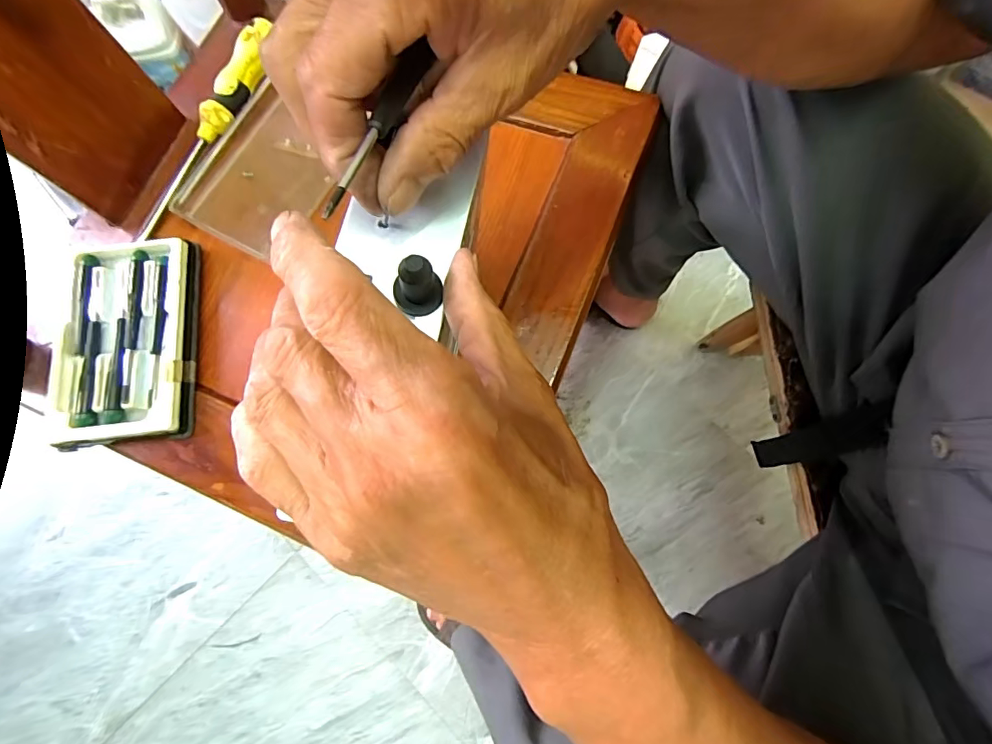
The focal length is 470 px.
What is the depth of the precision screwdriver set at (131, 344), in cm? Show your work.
Edge pixels: (122, 244), (122, 441)
Actual span across the line of sight ≈ 14.6 cm
Span in pixels = 441 - 244 = 197 px
Depth = focal length · actual span / span in pixels = 470 · 14.6 / 197 = 34.8 cm
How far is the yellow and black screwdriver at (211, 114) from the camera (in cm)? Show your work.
Edge pixels: (269, 19), (145, 241)
Actual span across the line of sight ≈ 21.1 cm
Span in pixels = √((269 - 145)² + (241 - 19)²) = 254 px
Depth = focal length · actual span / span in pixels = 470 · 21.1 / 254 = 39.0 cm
